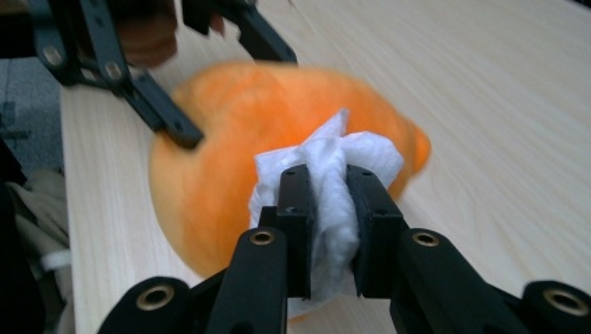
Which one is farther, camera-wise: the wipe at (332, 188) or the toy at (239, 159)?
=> toy
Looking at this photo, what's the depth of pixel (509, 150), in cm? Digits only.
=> 24.0
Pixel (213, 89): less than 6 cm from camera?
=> No
